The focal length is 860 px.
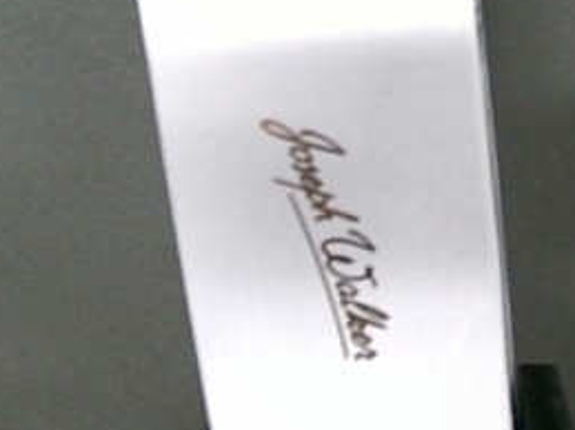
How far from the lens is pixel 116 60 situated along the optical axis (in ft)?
0.585

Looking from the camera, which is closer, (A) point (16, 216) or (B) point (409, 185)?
(B) point (409, 185)

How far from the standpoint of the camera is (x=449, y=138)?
0.332 feet

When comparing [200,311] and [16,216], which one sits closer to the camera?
[200,311]

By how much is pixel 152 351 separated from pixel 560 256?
3.45 inches

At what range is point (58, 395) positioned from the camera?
19.9cm

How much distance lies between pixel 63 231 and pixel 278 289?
0.091m

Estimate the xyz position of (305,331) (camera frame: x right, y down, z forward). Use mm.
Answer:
(3, 14, 111)

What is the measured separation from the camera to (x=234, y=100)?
10.4cm

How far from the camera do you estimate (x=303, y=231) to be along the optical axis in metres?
0.108

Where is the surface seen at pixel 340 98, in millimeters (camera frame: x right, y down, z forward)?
(6, -14, 102)

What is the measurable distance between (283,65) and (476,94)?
23 millimetres

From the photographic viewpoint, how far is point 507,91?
0.165 m

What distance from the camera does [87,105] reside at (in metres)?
0.182

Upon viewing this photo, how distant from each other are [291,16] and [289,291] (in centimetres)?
3.4

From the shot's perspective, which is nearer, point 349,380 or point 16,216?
point 349,380

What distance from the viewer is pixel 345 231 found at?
107 millimetres

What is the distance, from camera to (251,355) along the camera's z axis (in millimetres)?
113

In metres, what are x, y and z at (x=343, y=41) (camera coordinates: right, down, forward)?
(0.006, -0.020, 0.100)
